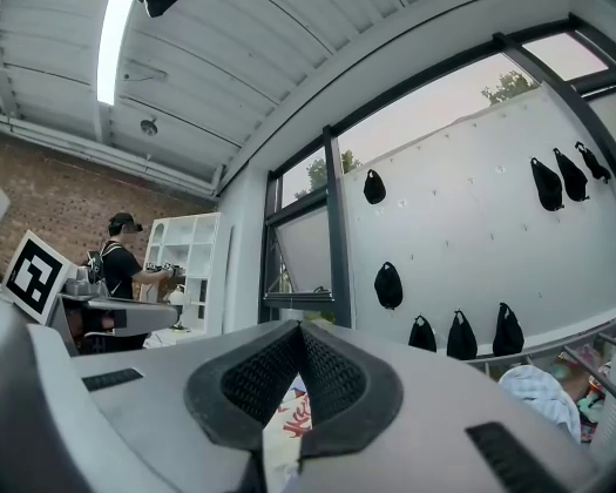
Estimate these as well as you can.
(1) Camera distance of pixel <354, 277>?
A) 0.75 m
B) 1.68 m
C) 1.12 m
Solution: C) 1.12 m
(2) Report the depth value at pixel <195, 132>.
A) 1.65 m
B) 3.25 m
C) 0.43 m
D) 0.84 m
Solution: A) 1.65 m
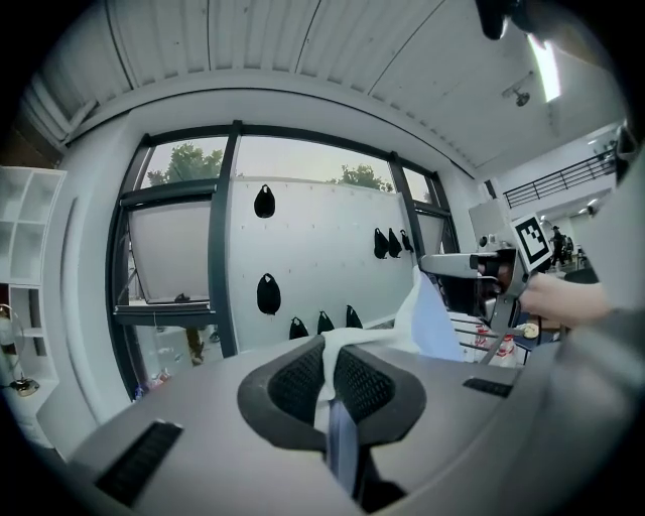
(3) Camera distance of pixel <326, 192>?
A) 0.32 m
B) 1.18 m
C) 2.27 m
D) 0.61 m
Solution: B) 1.18 m
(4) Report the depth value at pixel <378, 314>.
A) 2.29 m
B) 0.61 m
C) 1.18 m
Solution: C) 1.18 m
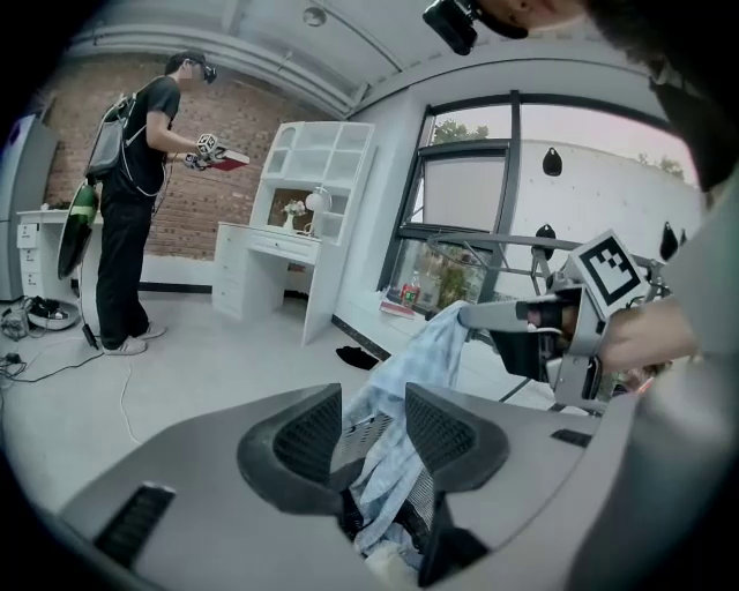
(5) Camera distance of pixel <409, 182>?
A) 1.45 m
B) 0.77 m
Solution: A) 1.45 m
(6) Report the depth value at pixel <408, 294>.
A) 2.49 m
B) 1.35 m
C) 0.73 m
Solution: B) 1.35 m
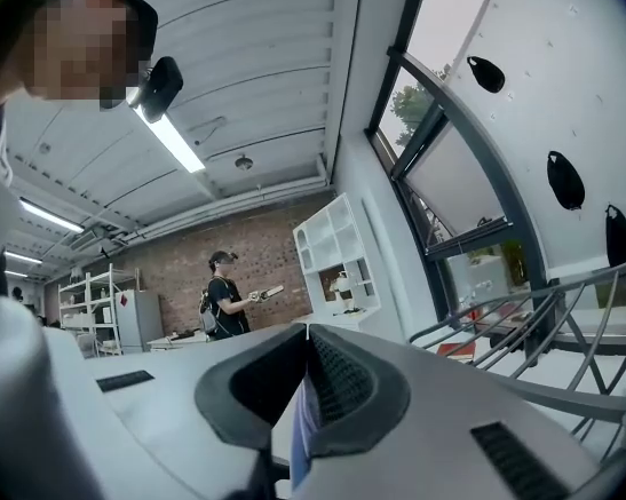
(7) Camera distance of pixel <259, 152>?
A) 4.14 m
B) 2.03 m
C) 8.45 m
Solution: B) 2.03 m
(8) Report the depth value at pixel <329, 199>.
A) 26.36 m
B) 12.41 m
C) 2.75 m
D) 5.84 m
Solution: C) 2.75 m
